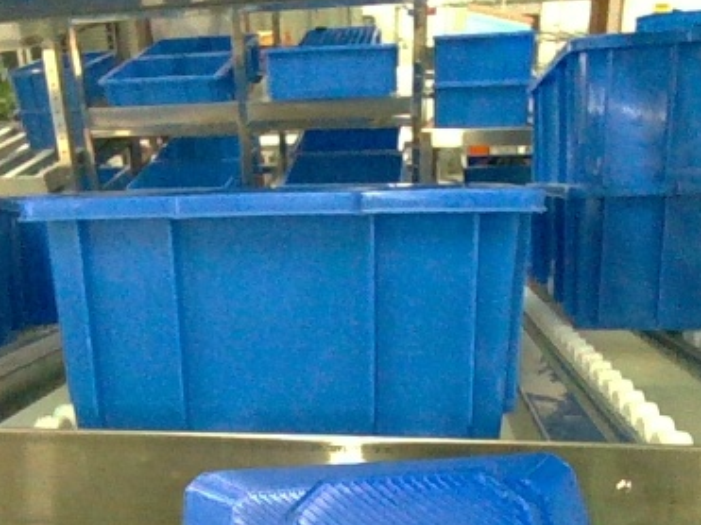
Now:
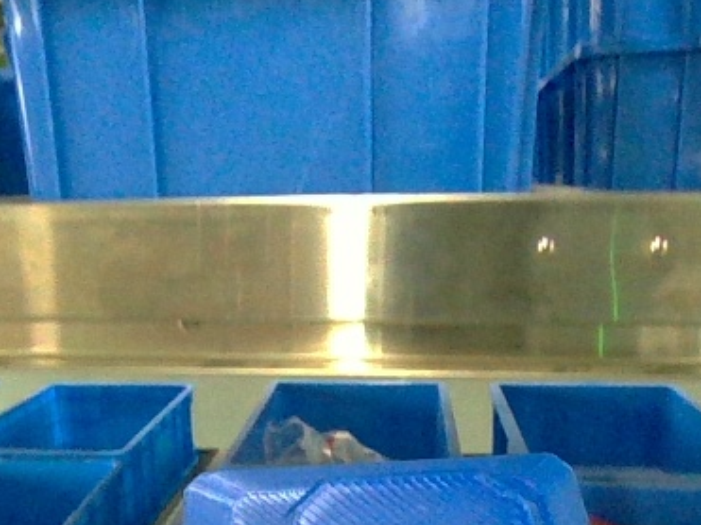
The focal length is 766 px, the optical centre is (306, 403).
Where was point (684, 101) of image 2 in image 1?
[665, 236]
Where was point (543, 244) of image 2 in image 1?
hidden
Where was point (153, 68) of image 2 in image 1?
[181, 297]
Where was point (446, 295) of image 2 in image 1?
hidden
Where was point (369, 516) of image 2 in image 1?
moved
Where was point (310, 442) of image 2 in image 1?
hidden
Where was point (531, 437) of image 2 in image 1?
hidden
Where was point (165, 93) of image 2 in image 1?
[191, 317]
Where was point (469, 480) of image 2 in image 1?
on the gripper
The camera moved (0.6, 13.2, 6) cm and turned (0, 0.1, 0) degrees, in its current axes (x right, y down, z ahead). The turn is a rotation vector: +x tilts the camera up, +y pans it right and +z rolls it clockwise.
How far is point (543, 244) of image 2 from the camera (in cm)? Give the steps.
Same point in image 1: hidden, so can't triangulate
Depth by eye ~ 40.7 cm
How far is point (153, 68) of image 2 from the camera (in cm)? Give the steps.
Same point in image 1: (181, 297)
Lens distortion: small
Corrected for the turn = (181, 297) rotated by (0, -0.1, 0) degrees = (180, 297)
Shift in y = 297 - 68 = 229 px
Pixels from centre = 297 - 403 = -106 px
Depth = (focal length * move down - pixels from centre * move ahead) / shift = (766 * 13.2 - (-106) * 6) / 229 = (10111.2 - (-636)) / 229 = 10747.2 / 229 = 46.9 cm
